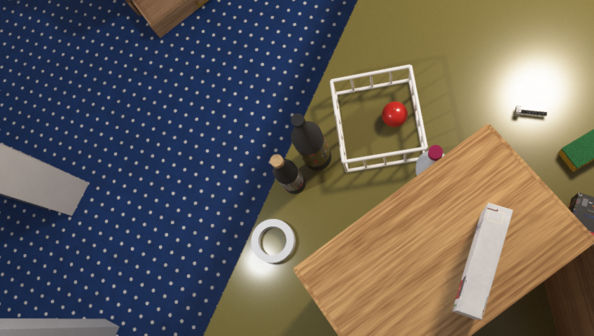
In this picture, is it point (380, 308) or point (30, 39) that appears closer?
point (380, 308)

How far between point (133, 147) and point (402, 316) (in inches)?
67.65

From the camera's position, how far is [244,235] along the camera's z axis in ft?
7.21

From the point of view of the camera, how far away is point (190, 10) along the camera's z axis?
247.5 cm

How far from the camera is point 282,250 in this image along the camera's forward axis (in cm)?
144.5

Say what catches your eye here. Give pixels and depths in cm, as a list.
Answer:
- bottle (288, 174): 135.2 cm
- box (482, 262): 87.5 cm
- bolt (529, 112): 142.4 cm

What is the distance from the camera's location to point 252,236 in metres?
1.47

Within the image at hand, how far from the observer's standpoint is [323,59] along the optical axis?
233.3cm

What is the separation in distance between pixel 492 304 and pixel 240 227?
138.6 cm

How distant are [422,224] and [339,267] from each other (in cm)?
16.8

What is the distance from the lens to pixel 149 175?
234.3cm

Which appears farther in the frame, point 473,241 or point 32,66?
point 32,66

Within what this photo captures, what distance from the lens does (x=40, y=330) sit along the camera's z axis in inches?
67.82

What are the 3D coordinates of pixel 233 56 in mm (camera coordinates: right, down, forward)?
(-276, -486, 2417)

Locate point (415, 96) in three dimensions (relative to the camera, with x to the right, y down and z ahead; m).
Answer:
(0.301, -0.180, 1.409)

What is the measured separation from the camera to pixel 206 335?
144.8 centimetres

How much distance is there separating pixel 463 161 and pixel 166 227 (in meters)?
1.53

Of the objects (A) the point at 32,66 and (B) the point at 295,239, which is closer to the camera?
(B) the point at 295,239
